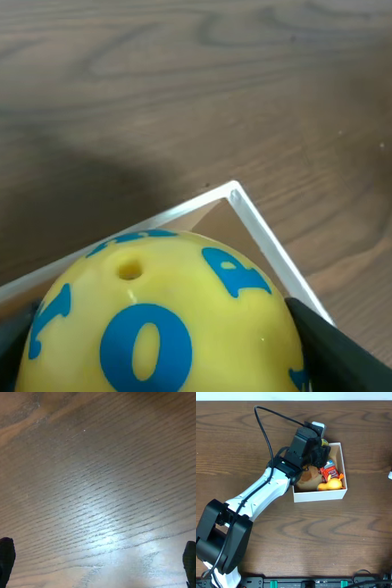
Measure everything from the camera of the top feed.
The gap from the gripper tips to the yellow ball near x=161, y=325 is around 0.029 m.
